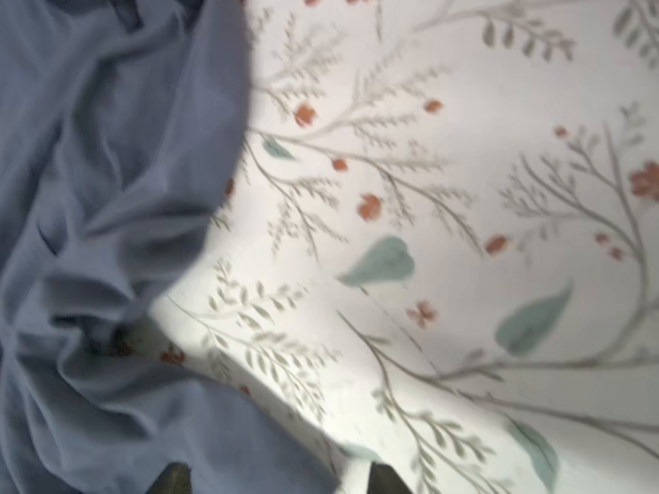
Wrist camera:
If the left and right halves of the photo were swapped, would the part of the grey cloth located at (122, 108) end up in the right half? yes
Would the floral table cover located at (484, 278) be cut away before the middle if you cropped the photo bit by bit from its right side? yes
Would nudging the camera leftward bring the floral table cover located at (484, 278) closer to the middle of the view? no
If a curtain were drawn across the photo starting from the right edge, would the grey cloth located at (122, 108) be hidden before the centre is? no
